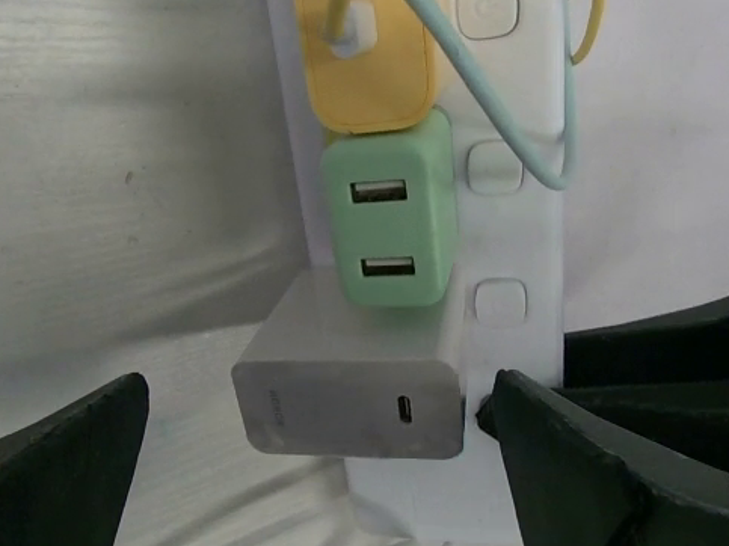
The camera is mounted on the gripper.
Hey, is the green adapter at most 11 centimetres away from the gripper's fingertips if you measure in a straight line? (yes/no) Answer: Yes
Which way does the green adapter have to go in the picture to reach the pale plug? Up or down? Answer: down
